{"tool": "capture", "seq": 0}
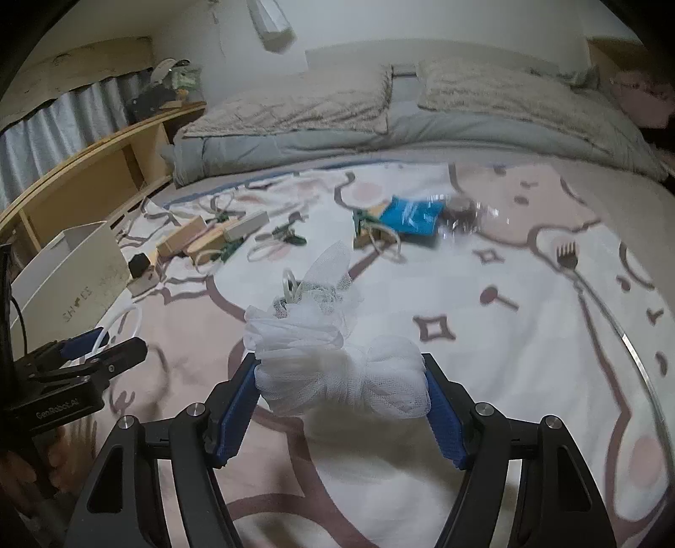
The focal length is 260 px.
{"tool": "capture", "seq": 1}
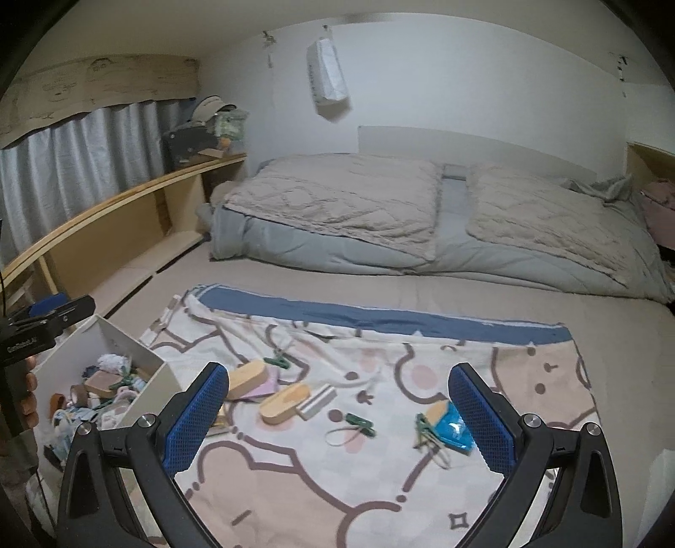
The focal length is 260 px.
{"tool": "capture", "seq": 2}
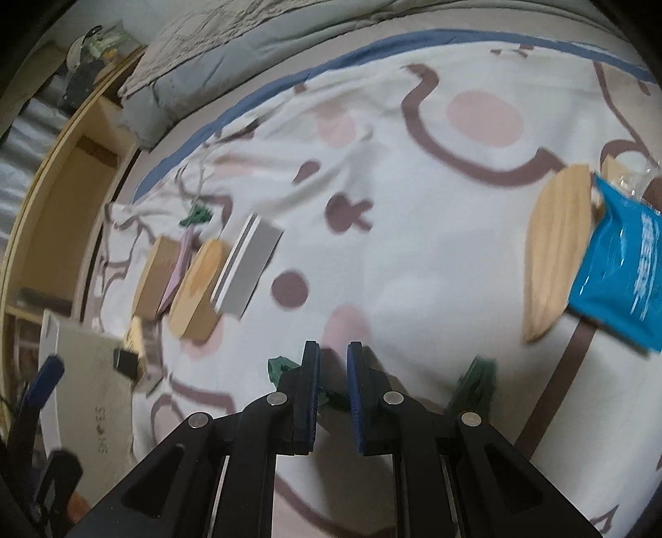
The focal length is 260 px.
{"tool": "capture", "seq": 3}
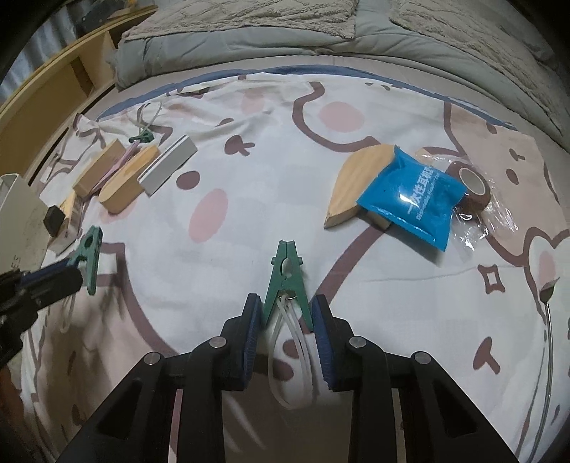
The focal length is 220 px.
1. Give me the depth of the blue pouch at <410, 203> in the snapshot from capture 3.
Roughly 12.3 centimetres.
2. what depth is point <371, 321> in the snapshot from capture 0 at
Its depth is about 19.7 centimetres.
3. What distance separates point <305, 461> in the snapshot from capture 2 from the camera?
Looks like 11.2 centimetres.
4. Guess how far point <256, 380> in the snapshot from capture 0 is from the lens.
Approximately 9.7 centimetres.
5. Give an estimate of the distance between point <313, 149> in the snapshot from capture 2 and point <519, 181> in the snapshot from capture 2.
Estimated: 13.6 centimetres.
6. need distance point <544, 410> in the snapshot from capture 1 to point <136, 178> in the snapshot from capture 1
Just about 152.9 centimetres.
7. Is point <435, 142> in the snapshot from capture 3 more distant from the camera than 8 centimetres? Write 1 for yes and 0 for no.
1
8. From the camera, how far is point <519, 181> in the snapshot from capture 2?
Roughly 9.9 centimetres from the viewpoint.
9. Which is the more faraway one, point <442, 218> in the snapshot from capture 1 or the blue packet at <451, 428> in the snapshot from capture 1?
That would be point <442, 218> in the snapshot from capture 1.
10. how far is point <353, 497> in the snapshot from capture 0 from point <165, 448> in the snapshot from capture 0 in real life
Looks like 9.5 centimetres.
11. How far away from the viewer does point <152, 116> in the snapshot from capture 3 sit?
24.1 centimetres or so.
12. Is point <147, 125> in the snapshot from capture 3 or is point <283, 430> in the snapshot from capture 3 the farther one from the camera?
It's point <147, 125> in the snapshot from capture 3.
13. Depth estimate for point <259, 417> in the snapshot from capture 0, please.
14.7 centimetres from the camera.
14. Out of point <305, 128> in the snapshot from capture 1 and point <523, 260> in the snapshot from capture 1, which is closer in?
Should be point <523, 260> in the snapshot from capture 1.
